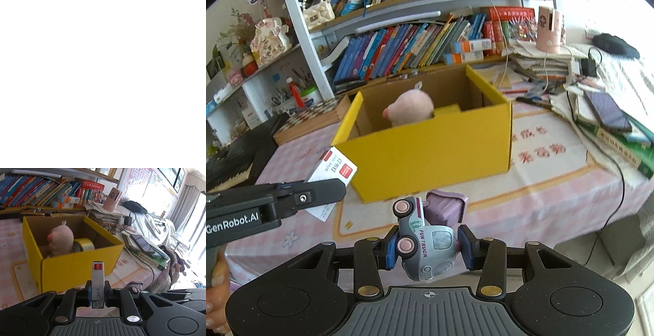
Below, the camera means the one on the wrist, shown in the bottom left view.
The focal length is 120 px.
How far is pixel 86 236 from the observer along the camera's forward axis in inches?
18.52

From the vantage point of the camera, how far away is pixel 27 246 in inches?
11.02

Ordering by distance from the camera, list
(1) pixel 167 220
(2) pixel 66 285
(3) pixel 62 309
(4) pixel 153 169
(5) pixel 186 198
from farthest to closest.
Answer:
(5) pixel 186 198
(1) pixel 167 220
(4) pixel 153 169
(2) pixel 66 285
(3) pixel 62 309

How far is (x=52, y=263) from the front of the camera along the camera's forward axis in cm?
21.0

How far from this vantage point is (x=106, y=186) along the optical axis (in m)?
1.10

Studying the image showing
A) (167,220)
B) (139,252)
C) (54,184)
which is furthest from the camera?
(167,220)

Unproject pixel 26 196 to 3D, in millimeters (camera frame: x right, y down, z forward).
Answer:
(-448, -332, 565)

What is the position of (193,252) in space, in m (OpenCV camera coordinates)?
(2.970, -0.003, 3.186)

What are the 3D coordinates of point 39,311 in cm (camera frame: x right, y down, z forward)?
(-3.8, 3.5, 5.9)

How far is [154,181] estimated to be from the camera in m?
1.64

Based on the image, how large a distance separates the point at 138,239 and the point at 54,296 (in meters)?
0.58

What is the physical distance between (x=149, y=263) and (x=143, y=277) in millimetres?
129

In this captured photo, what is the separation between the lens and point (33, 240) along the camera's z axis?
0.738ft

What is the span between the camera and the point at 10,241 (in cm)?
36.6

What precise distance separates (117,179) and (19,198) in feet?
2.37

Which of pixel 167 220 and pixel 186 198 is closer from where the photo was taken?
pixel 167 220

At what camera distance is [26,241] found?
283mm

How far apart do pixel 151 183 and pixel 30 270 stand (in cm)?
199.8

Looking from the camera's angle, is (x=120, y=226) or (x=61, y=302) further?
(x=120, y=226)

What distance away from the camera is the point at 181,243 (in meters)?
1.87

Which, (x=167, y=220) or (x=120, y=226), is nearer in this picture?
(x=120, y=226)

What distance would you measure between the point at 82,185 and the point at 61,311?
91.4 cm

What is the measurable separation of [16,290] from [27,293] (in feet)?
0.11
